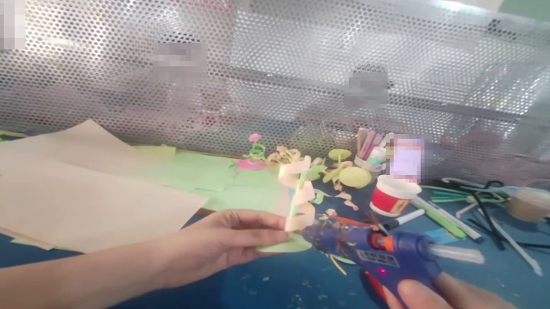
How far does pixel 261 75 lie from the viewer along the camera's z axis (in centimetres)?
124.1

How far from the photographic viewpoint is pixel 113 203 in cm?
34.5

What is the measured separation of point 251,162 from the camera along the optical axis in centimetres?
55.2

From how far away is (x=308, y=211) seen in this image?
0.253 m

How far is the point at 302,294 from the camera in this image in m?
0.265

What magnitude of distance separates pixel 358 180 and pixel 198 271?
0.373 m

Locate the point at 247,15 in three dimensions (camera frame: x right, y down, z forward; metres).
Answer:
(-0.138, -0.911, 1.148)

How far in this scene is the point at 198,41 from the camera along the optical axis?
3.867 ft

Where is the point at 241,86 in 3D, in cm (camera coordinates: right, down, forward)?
(-17.6, -47.8, 125.8)

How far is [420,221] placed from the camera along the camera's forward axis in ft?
1.465

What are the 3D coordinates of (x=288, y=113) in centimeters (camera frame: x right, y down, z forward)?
(7.5, -29.4, 129.9)

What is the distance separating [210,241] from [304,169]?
12.2 centimetres

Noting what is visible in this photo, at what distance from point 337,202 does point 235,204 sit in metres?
0.188

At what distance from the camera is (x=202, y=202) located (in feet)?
1.231

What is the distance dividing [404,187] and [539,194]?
1.126 ft

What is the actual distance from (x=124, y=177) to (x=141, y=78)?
115.6cm

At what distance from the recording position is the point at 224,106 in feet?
4.144
